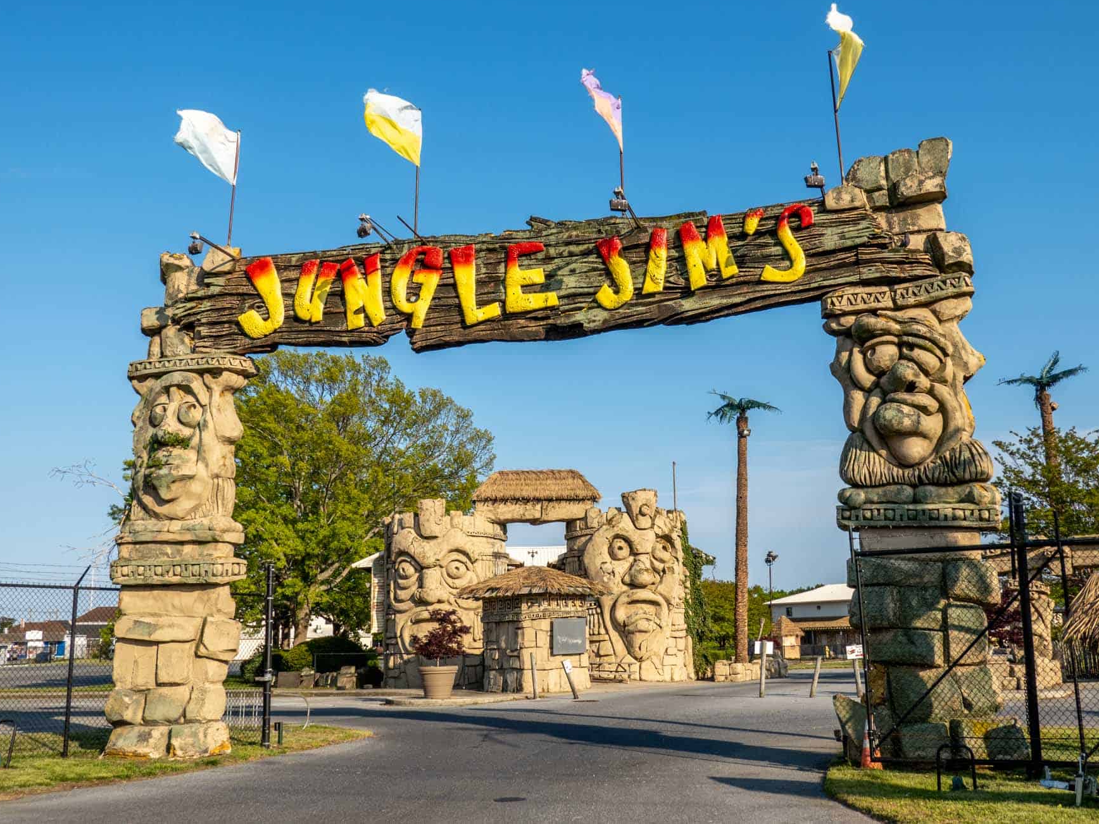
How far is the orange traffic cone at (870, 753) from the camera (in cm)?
954.7
